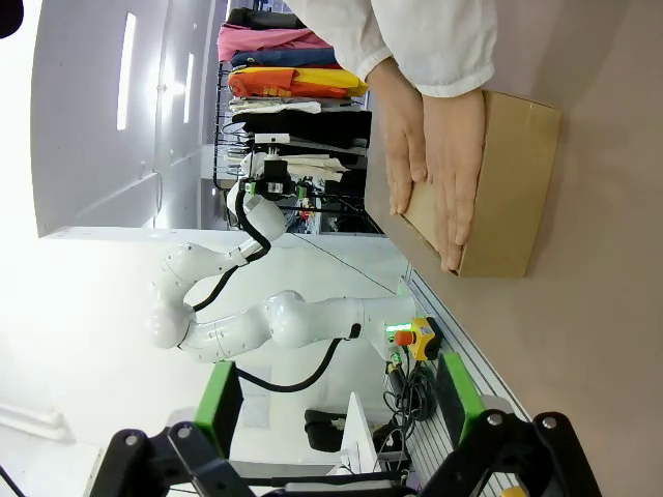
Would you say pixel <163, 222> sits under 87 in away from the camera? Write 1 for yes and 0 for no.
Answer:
0
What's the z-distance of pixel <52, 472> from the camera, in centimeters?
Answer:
Looks like 196.9 cm.
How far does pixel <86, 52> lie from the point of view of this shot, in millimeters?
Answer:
Depth: 2011 mm.
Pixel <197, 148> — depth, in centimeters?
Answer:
It's roughly 592.7 cm from the lens.
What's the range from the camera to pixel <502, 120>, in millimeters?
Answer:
I'd estimate 305 mm.
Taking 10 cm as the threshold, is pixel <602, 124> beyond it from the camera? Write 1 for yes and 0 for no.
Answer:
1
